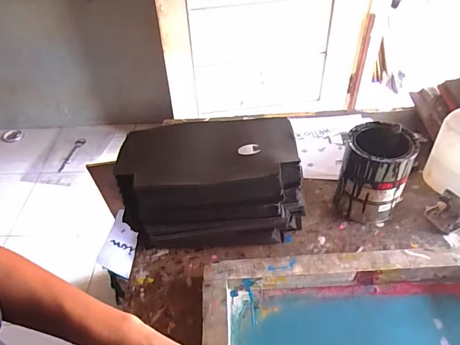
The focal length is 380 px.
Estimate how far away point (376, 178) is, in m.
0.62
